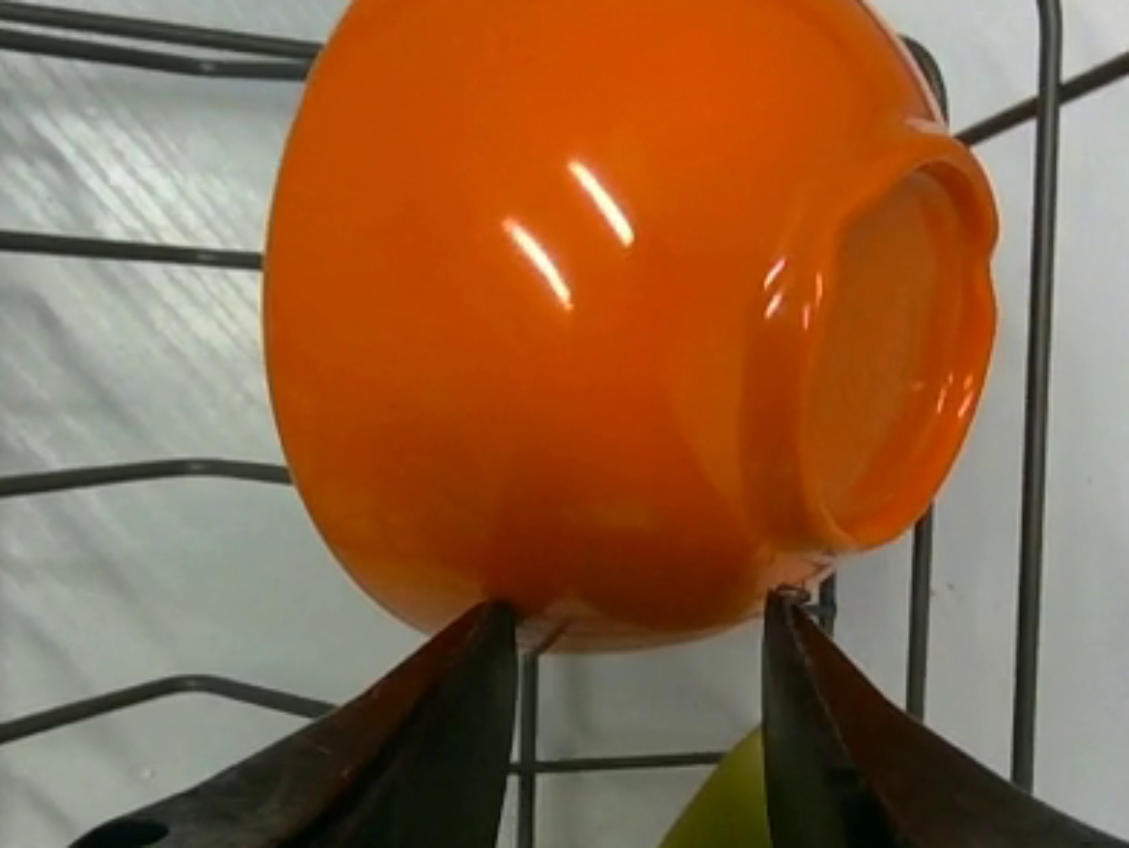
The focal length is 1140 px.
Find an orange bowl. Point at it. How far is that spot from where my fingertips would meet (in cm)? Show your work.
Where the fingertips would meet: pixel (634, 627), depth ≈ 14.9 cm
Orange bowl: pixel (635, 232), depth ≈ 12.0 cm
Ahead = object depth - fingertip depth = 12.0 - 14.9 = -2.9 cm
Right of the fingertips ≈ 0.1 cm
Down from the fingertips ≈ -4.5 cm
Total distance = √(ahead² + right² + down²) = √((-2.9)² + 0.1² + (-4.5)²) = 5.4 cm
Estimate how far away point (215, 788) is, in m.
0.09
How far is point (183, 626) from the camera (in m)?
0.22
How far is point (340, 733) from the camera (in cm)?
9.8
